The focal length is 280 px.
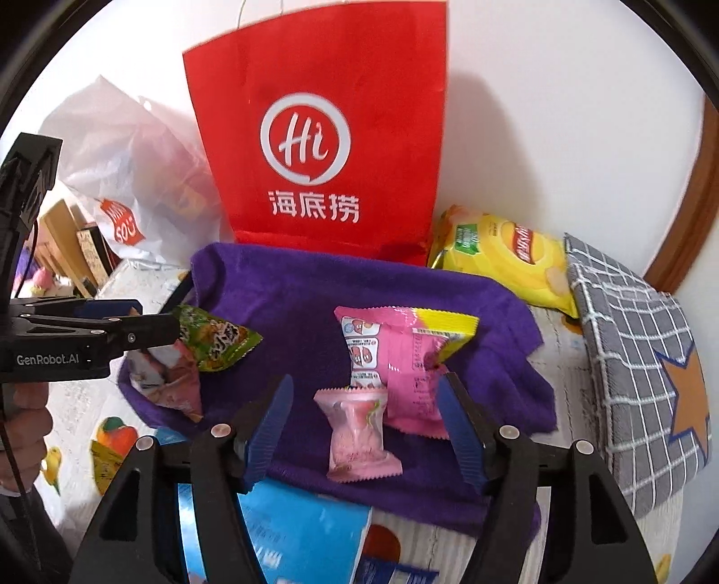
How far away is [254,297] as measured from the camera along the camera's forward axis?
0.285 m

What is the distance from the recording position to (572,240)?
298mm

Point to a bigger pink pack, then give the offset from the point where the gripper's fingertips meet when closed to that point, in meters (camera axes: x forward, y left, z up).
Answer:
[404,360], offset (0.043, -0.024, 0.002)

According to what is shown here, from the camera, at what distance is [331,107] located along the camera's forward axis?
0.168 m

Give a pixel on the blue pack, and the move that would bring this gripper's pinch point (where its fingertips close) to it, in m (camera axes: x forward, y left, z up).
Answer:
(306, 530), offset (-0.023, 0.031, -0.080)

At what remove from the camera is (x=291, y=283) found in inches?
11.49

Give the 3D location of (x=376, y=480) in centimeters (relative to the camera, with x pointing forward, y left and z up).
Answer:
(16.7, -0.8, -12.2)

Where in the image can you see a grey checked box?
(638, 360)

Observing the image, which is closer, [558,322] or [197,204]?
[558,322]

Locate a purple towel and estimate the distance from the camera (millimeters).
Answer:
(314, 287), 288 millimeters

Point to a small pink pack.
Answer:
[359, 431]

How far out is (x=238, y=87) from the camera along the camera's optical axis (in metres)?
0.160

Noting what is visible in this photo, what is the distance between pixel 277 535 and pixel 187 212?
33.4cm

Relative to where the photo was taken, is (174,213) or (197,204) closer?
(174,213)

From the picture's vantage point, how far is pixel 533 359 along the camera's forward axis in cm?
23.2

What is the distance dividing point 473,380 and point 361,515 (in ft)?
0.437

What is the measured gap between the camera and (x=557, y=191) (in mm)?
281

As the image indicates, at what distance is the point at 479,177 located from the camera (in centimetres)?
30.0

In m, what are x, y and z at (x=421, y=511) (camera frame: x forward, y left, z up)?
(0.131, -0.034, -0.123)

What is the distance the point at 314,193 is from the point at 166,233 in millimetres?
202

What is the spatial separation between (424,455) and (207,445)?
15.9 centimetres

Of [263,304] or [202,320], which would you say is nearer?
[202,320]

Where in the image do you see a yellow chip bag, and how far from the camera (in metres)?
(508,255), 0.267 metres
